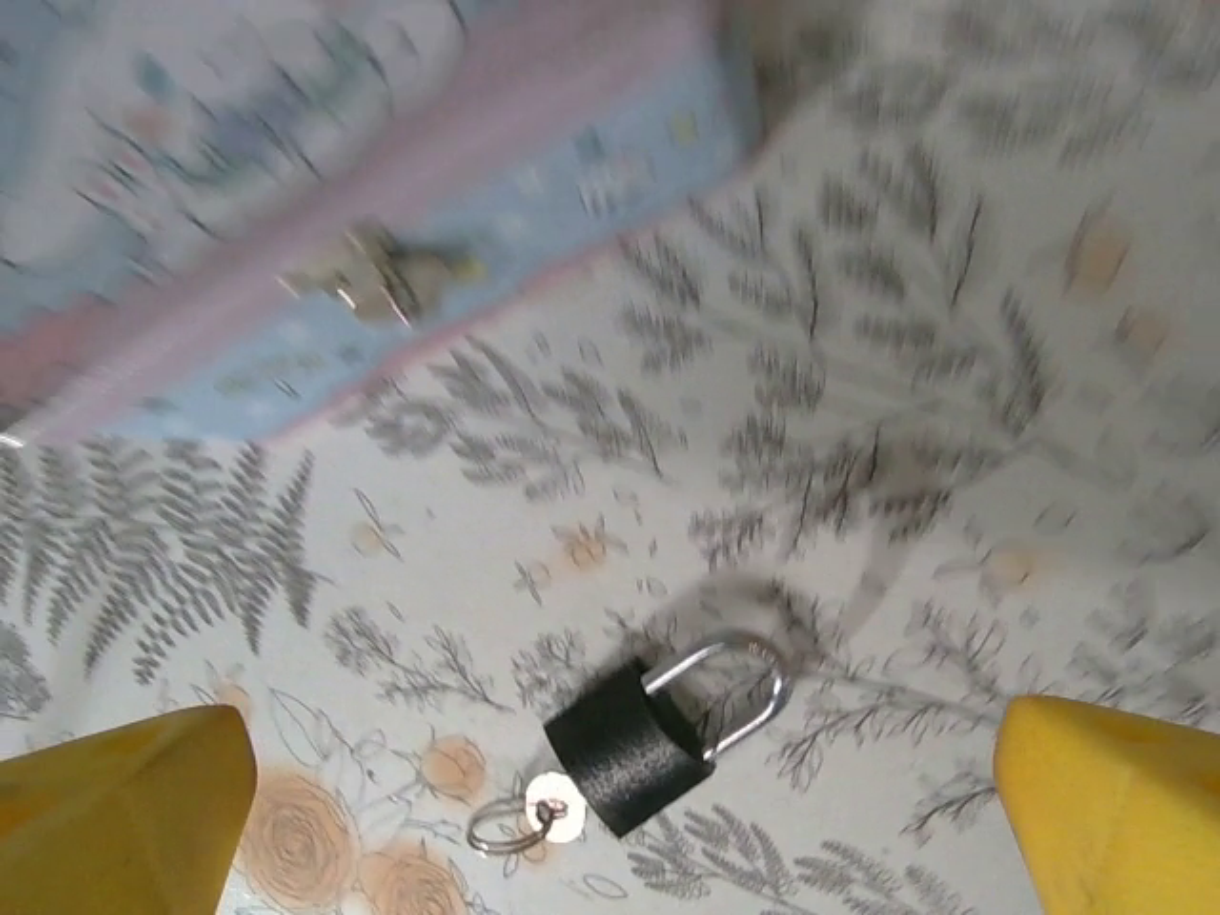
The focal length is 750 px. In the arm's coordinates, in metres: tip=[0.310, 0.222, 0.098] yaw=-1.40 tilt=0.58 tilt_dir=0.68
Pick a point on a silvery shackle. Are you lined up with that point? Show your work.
Silvery shackle: at (740, 681)
Going straight down, the gripper lands at: (732, 626)
Offset right in the picture ≈ 0.002 m
Offset up in the picture ≈ -0.013 m
Picture right, in the arm's axes = (cos(yaw), sin(yaw)) = (cos(-1.40), sin(-1.40)) = (0.170, -0.985)
Picture up, in the arm's axes = (-sin(yaw), cos(yaw)) = (0.985, 0.170)
Move = offset right × picture right + offset up × picture up = 0.002 × (0.170, -0.985) + (-0.013) × (0.985, 0.170) = (-0.012, -0.004) m
New position = tip + move = (0.310, 0.222) + (-0.012, -0.004) = (0.298, 0.218) m
Length of the move = √((-0.012)² + (-0.004)²) = 0.013 m
Lined up (within 0.02 m)? 0.013 < 0.02, so yes
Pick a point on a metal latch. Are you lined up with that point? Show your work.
Metal latch: at (363, 281)
Going straight down, the gripper lands at: (732, 626)
Offset right in the picture ≈ -0.063 m
Offset up in the picture ≈ 0.074 m
Picture right, in the arm's axes = (cos(yaw), sin(yaw)) = (cos(-1.40), sin(-1.40)) = (0.170, -0.985)
Picture up, in the arm's axes = (-sin(yaw), cos(yaw)) = (0.985, 0.170)
Move = offset right × picture right + offset up × picture up = -0.063 × (0.170, -0.985) + 0.074 × (0.985, 0.170) = (0.062, 0.075) m
New position = tip + move = (0.310, 0.222) + (0.062, 0.075) = (0.372, 0.297) m
Length of the move = √(0.062² + 0.075²) = 0.097 m
Lined up (within 0.02 m)? 0.097 ≥ 0.02, so no
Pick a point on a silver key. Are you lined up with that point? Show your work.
Silver key: at (555, 801)
Going straight down, the gripper lands at: (732, 626)
Offset right in the picture ≈ -0.045 m
Offset up in the picture ≈ -0.046 m
Picture right, in the arm's axes = (cos(yaw), sin(yaw)) = (cos(-1.40), sin(-1.40)) = (0.170, -0.985)
Picture up, in the arm's axes = (-sin(yaw), cos(yaw)) = (0.985, 0.170)
Move = offset right × picture right + offset up × picture up = -0.045 × (0.170, -0.985) + (-0.046) × (0.985, 0.170) = (-0.053, 0.037) m
New position = tip + move = (0.310, 0.222) + (-0.053, 0.037) = (0.257, 0.259) m
Length of the move = √((-0.053)² + 0.037²) = 0.065 m
Lined up (within 0.02 m)? 0.065 ≥ 0.02, so no
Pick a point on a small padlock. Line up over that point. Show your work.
Small padlock: at (624, 746)
Going straight down, the gripper lands at: (732, 626)
Offset right in the picture ≈ -0.023 m
Offset up in the picture ≈ -0.026 m
Picture right, in the arm's axes = (cos(yaw), sin(yaw)) = (cos(-1.40), sin(-1.40)) = (0.170, -0.985)
Picture up, in the arm's axes = (-sin(yaw), cos(yaw)) = (0.985, 0.170)
Move = offset right × picture right + offset up × picture up = -0.023 × (0.170, -0.985) + (-0.026) × (0.985, 0.170) = (-0.030, 0.018) m
New position = tip + move = (0.310, 0.222) + (-0.030, 0.018) = (0.280, 0.240) m
Length of the move = √((-0.030)² + 0.018²) = 0.035 m
Lined up to begin with (within 0.02 m)? 0.035 ≥ 0.02, so no
